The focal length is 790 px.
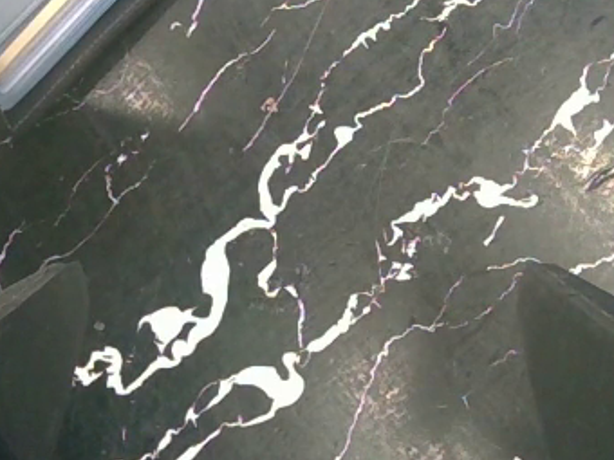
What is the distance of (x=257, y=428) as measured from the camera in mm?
280

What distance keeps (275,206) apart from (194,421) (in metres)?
0.08

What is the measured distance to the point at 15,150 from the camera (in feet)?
1.09

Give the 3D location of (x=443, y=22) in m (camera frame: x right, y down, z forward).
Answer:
(0.048, -0.074, 0.273)

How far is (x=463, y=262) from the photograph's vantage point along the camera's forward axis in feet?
0.86

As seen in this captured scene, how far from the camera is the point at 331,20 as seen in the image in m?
0.29

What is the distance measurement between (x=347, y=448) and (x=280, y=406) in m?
0.03

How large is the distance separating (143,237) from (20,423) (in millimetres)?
191

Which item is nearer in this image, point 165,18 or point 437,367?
point 437,367

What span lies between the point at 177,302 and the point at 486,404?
0.12 metres

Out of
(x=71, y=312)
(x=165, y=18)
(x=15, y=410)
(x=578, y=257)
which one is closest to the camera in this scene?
(x=15, y=410)

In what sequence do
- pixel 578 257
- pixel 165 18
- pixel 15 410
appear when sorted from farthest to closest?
pixel 165 18, pixel 578 257, pixel 15 410

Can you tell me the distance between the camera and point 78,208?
317mm

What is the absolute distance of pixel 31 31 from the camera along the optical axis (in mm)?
318

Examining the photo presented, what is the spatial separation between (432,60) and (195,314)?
0.13m

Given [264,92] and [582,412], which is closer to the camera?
[582,412]

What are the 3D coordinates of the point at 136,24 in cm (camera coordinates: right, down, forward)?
(-7.0, -8.5, 31.9)

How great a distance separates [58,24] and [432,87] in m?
0.15

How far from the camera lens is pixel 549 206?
25.4 cm

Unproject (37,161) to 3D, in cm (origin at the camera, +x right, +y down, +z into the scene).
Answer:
(-11.3, -2.9, 32.7)

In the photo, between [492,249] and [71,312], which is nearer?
[71,312]

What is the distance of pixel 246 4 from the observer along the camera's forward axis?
30.2 centimetres

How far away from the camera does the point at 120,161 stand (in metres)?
0.31
